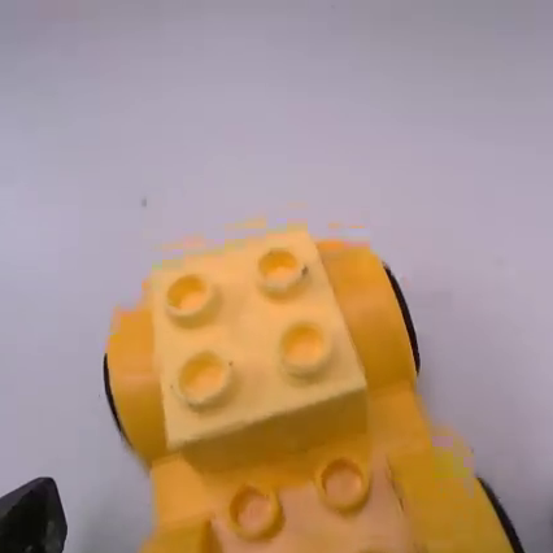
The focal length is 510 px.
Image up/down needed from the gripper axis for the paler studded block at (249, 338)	up
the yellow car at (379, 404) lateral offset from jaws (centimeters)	right by 1.2
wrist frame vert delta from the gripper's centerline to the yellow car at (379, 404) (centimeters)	up by 1.8
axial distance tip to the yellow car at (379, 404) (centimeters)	0.7
